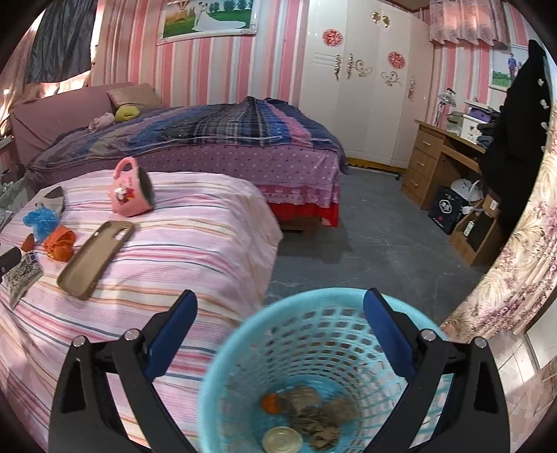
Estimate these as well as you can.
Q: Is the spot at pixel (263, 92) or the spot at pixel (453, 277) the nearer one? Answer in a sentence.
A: The spot at pixel (263, 92) and the spot at pixel (453, 277) differ in depth, and the closer of them is the spot at pixel (453, 277).
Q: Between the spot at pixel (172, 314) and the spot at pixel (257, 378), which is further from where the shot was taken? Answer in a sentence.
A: From the camera's viewpoint, the farther of the spot at pixel (257, 378) and the spot at pixel (172, 314) is the spot at pixel (257, 378).
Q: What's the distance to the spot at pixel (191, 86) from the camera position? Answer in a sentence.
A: The spot at pixel (191, 86) is at a depth of 212.5 centimeters.
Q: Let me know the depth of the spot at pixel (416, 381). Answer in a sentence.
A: From the lens, the spot at pixel (416, 381) is about 4.4 centimeters away.
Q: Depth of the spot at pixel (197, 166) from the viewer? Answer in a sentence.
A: The image puts the spot at pixel (197, 166) at a depth of 81.4 centimeters.
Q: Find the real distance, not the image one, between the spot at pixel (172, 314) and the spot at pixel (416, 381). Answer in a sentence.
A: The distance separating the spot at pixel (172, 314) and the spot at pixel (416, 381) is roughly 10.2 centimeters.
